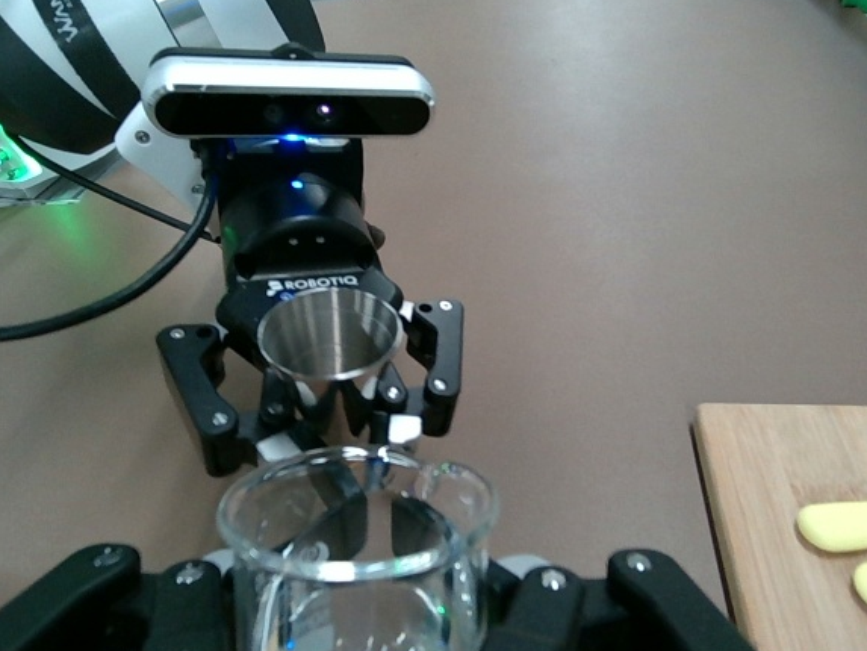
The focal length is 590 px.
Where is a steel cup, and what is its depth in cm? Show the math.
Position in the image: (332, 335)
Endpoints: (290, 395), (384, 302)
Size in the image = sqrt((384 - 290)**2 + (395 - 302)**2) = 132 px
True size ~ 4.5 cm
Distance = focal length * true size / size in the image = 590 * 4.5 / 132 = 20.1 cm
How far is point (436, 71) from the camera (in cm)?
81.3
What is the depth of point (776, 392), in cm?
34.8
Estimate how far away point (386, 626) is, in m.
0.110
